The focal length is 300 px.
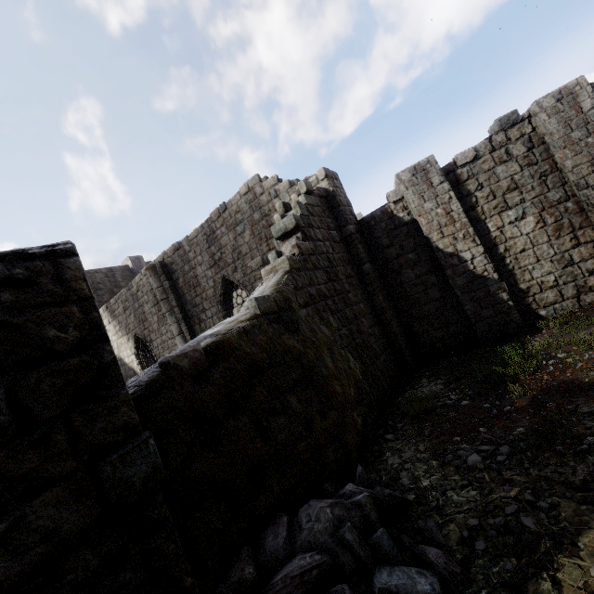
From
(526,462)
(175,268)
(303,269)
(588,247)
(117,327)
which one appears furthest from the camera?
(117,327)

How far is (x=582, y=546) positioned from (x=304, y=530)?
2668 millimetres

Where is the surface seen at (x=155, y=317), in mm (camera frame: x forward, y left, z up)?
(16625, 7923, -1169)

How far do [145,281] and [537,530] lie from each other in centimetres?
1760

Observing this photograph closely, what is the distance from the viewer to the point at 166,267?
50.3 feet

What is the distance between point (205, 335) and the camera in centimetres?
455

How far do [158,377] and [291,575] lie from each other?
2.44 meters

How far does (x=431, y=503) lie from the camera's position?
4023 millimetres

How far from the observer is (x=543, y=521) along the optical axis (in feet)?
10.3

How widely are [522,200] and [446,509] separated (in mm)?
9616

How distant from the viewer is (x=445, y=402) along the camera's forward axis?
674cm

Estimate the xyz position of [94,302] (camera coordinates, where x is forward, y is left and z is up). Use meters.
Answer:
(2.77, 1.89, -0.05)

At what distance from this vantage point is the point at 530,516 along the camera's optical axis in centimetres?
326

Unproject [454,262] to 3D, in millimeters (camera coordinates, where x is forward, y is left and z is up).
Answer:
(9789, -5185, 1147)

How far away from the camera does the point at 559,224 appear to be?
9203 millimetres

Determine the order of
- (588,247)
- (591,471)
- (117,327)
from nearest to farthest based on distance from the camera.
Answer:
(591,471) → (588,247) → (117,327)

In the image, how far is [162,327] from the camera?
54.0 feet

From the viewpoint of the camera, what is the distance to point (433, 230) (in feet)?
32.5

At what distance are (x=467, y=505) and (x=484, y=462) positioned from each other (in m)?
0.88

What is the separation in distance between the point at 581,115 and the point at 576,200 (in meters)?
2.38

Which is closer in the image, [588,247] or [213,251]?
[588,247]

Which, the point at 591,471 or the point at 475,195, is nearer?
the point at 591,471

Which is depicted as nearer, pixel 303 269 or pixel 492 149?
pixel 303 269
